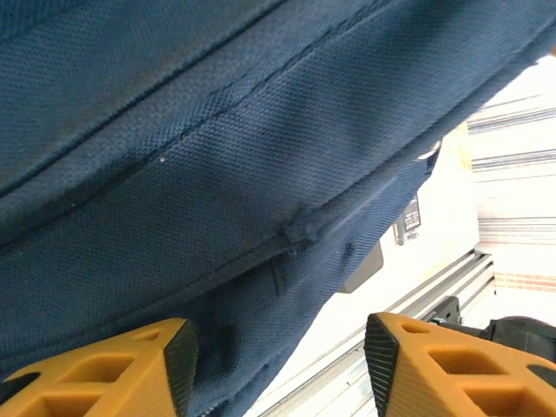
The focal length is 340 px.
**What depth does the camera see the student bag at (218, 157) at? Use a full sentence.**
By my estimate, the student bag at (218, 157) is 3.0in from the camera.

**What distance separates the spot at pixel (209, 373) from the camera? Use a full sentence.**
The spot at pixel (209, 373) appears at a camera distance of 3.9in.

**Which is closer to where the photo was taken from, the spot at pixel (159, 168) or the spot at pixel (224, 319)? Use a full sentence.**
Between the spot at pixel (159, 168) and the spot at pixel (224, 319), the one more in the foreground is the spot at pixel (159, 168).

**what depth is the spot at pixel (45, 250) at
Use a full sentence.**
The z-distance from the camera to the spot at pixel (45, 250) is 3.0in.

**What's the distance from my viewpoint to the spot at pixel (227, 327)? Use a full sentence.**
From the viewpoint of this photo, the spot at pixel (227, 327) is 3.9in away.

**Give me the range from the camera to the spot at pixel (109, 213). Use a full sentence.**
Along the camera's viewing axis, the spot at pixel (109, 213) is 3.0in out.

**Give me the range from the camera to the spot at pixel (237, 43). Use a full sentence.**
The estimated depth of the spot at pixel (237, 43) from the camera is 2.6in.

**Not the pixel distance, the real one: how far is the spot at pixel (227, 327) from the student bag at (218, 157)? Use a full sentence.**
From the spot at pixel (227, 327) to the student bag at (218, 157) it is 2.0in.

